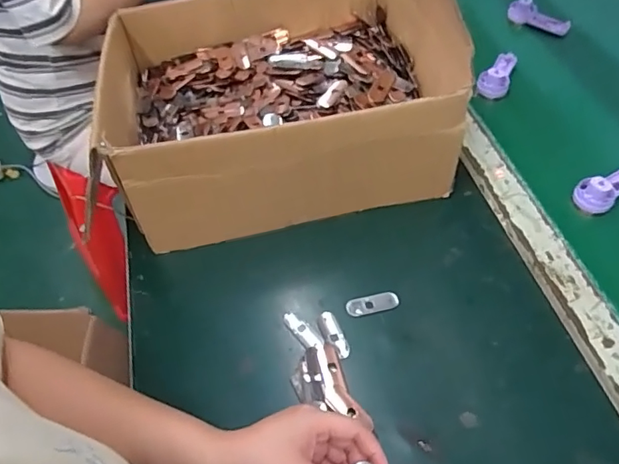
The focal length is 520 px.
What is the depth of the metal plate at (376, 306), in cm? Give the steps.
Endpoints: (346, 310), (399, 299)
Real size: about 5.4 cm
Size in pixels = sqrt((399 - 346)^2 + (310 - 299)^2) = 54 px
Depth = focal length * real size / size in pixels = 520 * 5.4 / 54 = 52.0 cm
